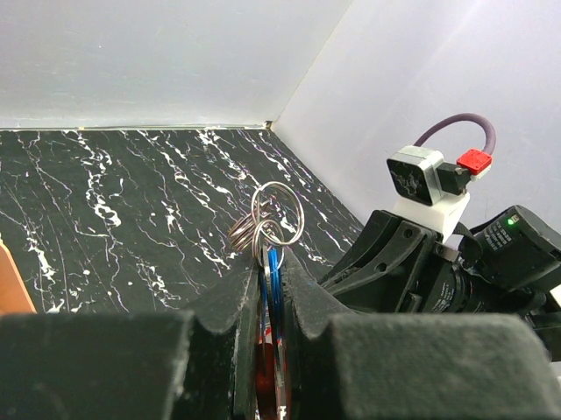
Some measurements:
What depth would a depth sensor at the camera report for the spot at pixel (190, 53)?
62.4 cm.
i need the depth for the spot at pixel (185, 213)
53.8 cm.
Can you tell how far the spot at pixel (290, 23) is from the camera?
73.0 cm.
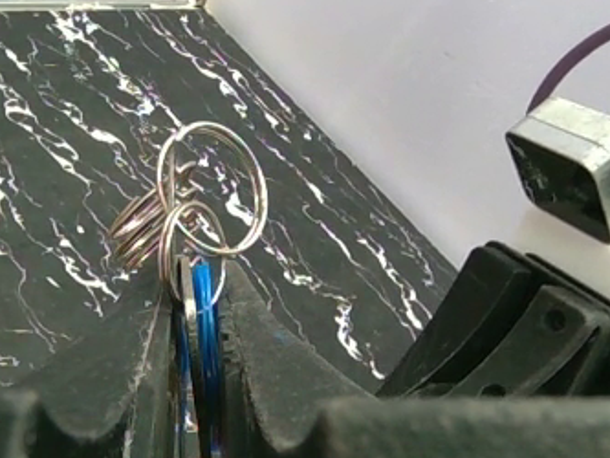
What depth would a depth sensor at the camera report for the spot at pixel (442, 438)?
3.4 cm.
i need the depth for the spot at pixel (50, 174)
53.5 cm.
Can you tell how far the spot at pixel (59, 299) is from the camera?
46.3 cm.
